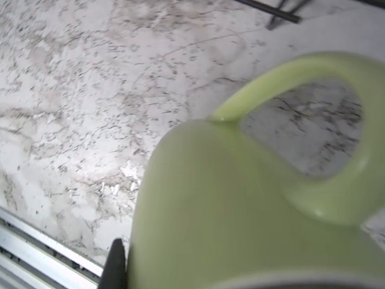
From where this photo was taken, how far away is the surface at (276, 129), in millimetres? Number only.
224
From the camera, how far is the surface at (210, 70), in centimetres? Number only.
21.9
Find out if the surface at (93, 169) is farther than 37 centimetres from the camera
Nope
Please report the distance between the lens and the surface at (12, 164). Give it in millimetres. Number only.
231
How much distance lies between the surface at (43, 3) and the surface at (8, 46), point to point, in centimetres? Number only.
6.1
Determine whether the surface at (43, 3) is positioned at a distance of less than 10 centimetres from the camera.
Nope
